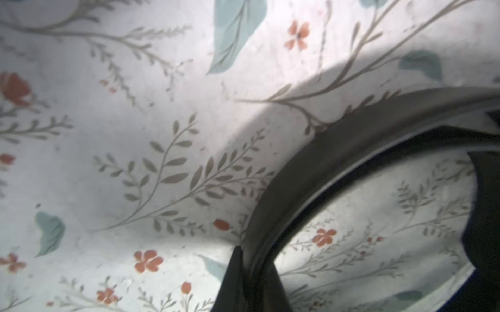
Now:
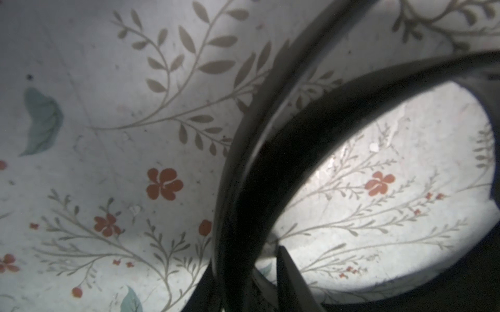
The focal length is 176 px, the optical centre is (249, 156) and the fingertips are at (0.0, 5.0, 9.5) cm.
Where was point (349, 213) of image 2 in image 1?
[304, 262]
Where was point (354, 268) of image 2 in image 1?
[320, 302]
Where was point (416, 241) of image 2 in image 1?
[369, 274]
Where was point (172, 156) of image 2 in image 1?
[151, 241]
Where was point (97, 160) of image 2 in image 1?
[94, 252]
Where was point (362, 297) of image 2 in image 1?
out of view
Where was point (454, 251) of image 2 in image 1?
[406, 278]
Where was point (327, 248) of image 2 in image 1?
[292, 289]
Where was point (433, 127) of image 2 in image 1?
[358, 191]
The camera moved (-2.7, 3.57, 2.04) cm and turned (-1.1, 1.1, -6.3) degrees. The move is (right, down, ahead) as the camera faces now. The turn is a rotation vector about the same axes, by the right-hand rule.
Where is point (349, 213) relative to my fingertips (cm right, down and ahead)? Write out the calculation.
Match in image 1: (304, 262)
Lens distortion: small
Without the rotation = (304, 262) rotated by (1.1, -1.1, 6.3) degrees = (288, 262)
Parallax in x = 288 - 349 = -61 px
Pixels from centre = 288 - 249 = 39 px
Depth = (focal length · move right - pixels from centre · move ahead) / parallax = (176 · (-2.7) - 39 · 2.04) / (-61) = (-475.2 - 79.56) / (-61) = -554.76 / (-61) = 9.1 cm
Right of the camera ≈ 5.2 cm
Down from the camera ≈ 2.8 cm
From the fingertips = (right, down, depth) - fingertips = (5.2, 2.8, 9.1) - (0.0, 5.0, 9.5) = (5.2, -2.2, -0.4) cm
Between the fingers? no
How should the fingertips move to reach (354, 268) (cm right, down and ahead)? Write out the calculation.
Match in image 1: (320, 302)
Lens distortion: small
Without the rotation = (320, 302) rotated by (1.1, -1.1, 6.3) degrees = (299, 302)
Parallax in x = 299 - 354 = -55 px
Pixels from centre = 299 - 249 = 50 px
Depth = (focal length · move right - pixels from centre · move ahead) / parallax = (176 · (-2.7) - 50 · 2.04) / (-55) = (-475.2 - 102) / (-55) = -577.2 / (-55) = 10.5 cm
Right of the camera ≈ 6.2 cm
Down from the camera ≈ 6.3 cm
From the fingertips = (right, down, depth) - fingertips = (6.2, 6.3, 10.5) - (0.0, 5.0, 9.5) = (6.2, 1.3, 1.0) cm
Between the fingers? no
